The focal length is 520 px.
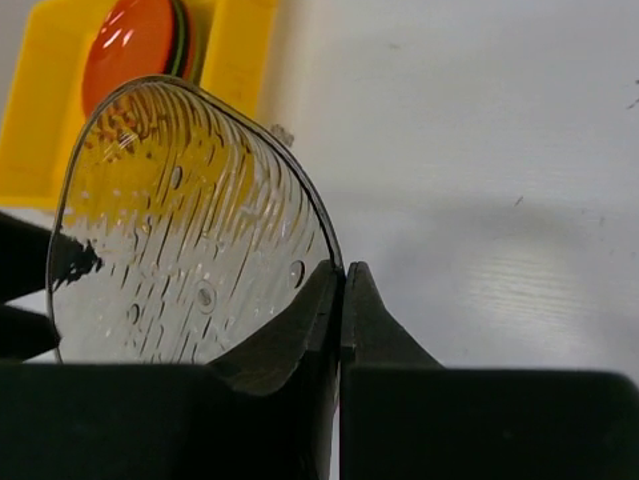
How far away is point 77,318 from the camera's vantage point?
8.19 inches

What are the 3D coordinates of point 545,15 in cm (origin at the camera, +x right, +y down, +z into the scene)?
(13.7, -13.6, 29.8)

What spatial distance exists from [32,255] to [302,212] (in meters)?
0.175

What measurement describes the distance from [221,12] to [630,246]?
333 mm

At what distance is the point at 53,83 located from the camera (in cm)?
65.1

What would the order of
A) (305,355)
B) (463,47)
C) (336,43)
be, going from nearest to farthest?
(305,355) → (463,47) → (336,43)

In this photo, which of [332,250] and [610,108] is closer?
[332,250]

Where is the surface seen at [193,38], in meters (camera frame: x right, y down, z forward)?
(-0.115, -0.185, 0.479)

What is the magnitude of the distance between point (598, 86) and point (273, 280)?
22.4cm

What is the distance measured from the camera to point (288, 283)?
161 millimetres

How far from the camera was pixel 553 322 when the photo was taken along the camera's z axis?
0.272 meters

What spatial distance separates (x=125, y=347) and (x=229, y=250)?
0.060m

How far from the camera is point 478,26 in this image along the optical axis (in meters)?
0.325

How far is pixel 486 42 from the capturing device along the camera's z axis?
1.050 ft

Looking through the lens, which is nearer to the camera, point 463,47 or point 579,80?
point 579,80

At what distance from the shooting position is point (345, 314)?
10.2cm

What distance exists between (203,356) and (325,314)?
0.298 ft

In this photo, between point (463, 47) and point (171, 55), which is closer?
point (463, 47)

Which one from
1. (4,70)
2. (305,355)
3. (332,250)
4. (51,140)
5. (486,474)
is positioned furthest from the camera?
(4,70)

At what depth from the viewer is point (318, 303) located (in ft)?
0.354

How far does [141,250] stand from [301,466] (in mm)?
146

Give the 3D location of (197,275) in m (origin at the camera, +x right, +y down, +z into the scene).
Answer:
(-0.041, 0.012, 0.181)

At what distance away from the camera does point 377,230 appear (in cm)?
35.2
